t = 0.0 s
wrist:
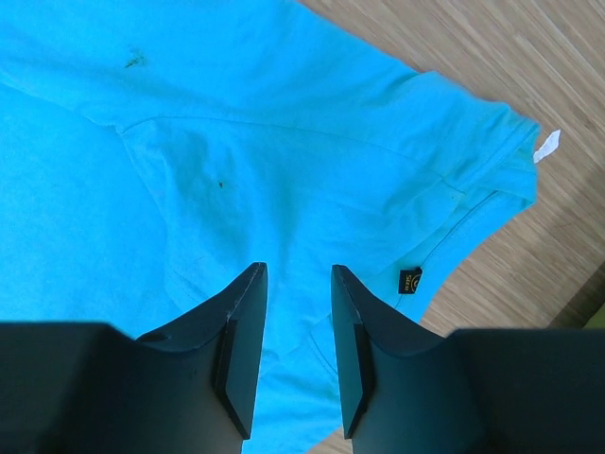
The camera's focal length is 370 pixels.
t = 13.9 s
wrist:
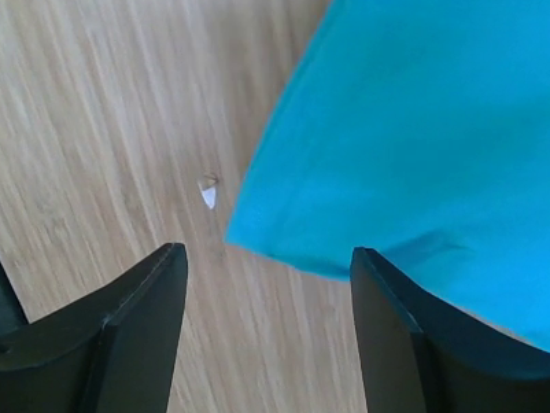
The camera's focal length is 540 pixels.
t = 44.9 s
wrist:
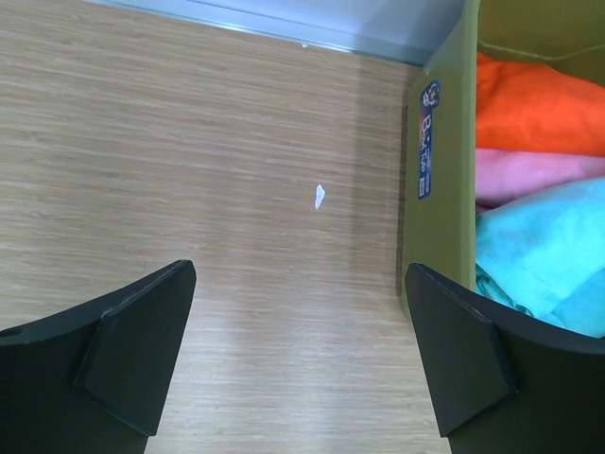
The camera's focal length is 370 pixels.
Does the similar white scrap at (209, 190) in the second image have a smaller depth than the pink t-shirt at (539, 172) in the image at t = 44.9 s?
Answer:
yep
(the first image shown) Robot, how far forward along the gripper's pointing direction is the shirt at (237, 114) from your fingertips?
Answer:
3.9 inches
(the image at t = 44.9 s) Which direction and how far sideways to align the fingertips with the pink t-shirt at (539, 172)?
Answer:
right 9.2 inches
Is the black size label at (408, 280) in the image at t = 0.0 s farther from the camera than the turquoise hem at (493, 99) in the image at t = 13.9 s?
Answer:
yep
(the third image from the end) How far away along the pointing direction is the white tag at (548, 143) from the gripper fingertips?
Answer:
4.6 inches
